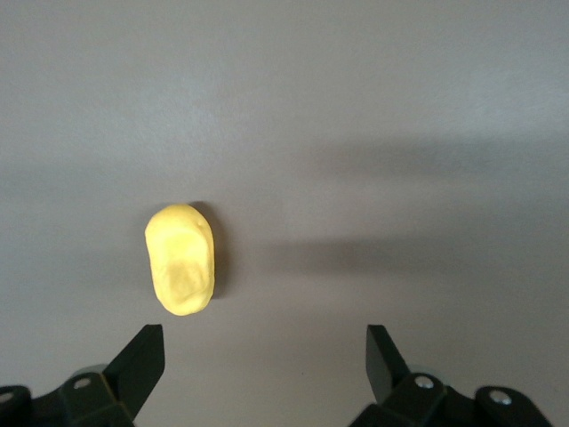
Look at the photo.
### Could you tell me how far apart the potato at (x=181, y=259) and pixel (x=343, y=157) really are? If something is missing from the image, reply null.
Roughly 153 mm.

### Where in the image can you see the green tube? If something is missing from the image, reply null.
null

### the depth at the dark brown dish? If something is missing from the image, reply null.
null

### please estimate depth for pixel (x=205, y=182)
Roughly 295 mm.

